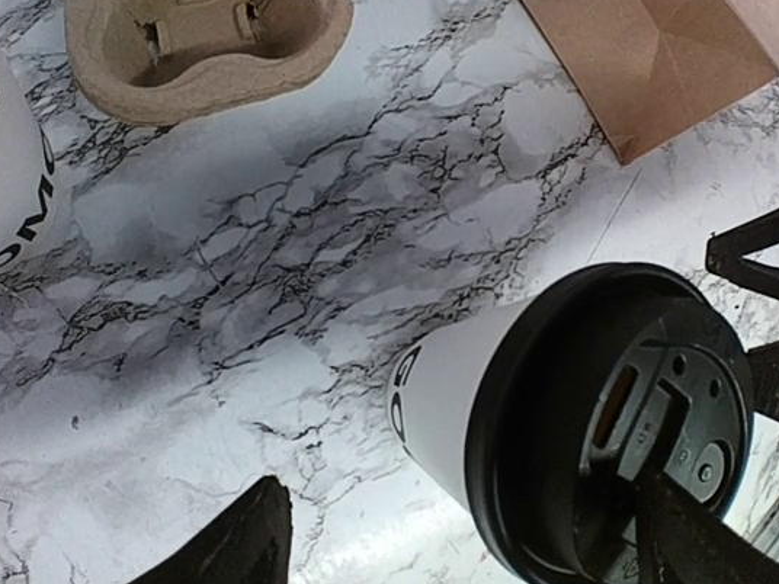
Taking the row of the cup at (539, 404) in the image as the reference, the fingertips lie below it.
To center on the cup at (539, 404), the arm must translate right.
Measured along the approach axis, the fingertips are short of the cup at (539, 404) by 1 cm.
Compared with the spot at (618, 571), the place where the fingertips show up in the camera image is higher.
